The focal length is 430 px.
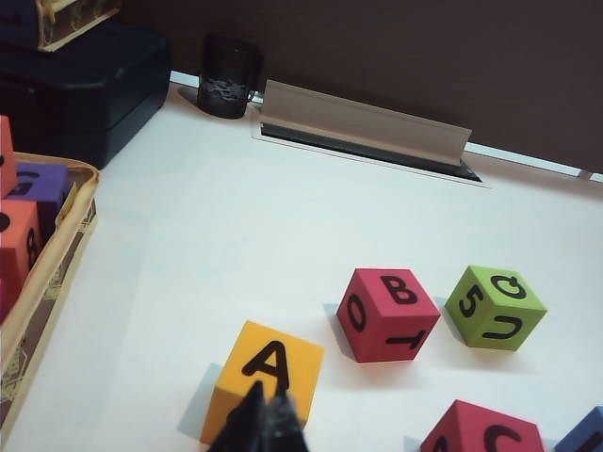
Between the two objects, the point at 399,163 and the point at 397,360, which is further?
the point at 399,163

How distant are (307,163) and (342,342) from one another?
12.49 inches

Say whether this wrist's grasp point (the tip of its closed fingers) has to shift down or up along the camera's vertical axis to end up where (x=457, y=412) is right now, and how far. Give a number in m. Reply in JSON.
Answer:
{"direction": "down", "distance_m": 0.067}

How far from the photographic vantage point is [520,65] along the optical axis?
2.391 ft

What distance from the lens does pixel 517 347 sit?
14.92 inches

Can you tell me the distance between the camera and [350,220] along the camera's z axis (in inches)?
19.34

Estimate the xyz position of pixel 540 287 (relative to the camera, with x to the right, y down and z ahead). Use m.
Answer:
(0.260, 0.068, 0.485)

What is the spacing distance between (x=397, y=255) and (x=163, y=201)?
0.25 metres

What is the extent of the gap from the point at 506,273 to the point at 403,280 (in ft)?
0.38

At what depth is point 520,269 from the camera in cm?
50.6

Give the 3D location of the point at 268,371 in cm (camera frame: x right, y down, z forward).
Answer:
(-2.2, 7.8, 23.0)

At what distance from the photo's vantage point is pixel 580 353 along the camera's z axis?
0.40m

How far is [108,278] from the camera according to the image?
0.32 m

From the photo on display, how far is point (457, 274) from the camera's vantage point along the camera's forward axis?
46.1cm

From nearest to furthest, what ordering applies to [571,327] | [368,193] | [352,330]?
[352,330], [571,327], [368,193]

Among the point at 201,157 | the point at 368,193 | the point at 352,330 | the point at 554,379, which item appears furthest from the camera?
the point at 368,193

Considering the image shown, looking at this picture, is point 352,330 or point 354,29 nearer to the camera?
point 352,330

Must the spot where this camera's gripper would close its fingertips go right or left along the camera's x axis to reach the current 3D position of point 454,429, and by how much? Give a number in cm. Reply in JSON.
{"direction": "right", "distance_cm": 9.1}

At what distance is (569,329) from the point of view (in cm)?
43.2

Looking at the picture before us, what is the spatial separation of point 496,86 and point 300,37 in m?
0.35

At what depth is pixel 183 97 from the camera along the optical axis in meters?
0.67

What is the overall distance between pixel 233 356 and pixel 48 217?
0.17 m

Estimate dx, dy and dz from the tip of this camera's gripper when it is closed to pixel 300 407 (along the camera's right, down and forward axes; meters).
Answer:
(0.004, 0.054, 0.123)

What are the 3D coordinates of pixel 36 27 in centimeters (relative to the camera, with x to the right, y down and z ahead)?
(-25.1, -18.3, 39.2)

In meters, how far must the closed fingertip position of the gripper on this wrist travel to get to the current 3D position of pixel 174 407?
0.19

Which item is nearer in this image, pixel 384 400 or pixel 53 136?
pixel 384 400

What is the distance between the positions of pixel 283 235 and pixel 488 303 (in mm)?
198
